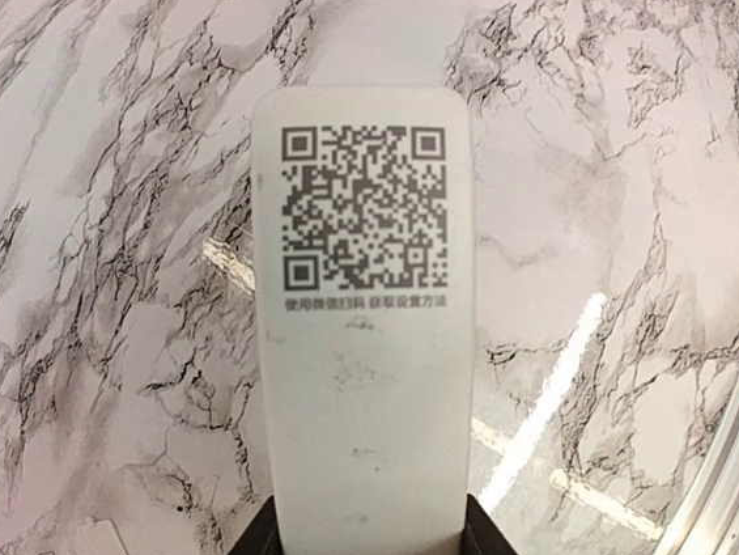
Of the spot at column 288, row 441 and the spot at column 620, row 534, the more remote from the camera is the spot at column 620, row 534.
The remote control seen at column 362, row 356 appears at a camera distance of 68 millimeters.
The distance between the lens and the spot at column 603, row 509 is 165 millimeters.
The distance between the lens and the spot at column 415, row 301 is 67 millimeters.
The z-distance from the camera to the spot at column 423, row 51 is 213 millimeters.
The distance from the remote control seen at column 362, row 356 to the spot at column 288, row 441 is 20 millimeters.
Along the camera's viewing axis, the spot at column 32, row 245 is 193 millimeters out.
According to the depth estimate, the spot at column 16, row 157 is 206 millimeters from the camera.
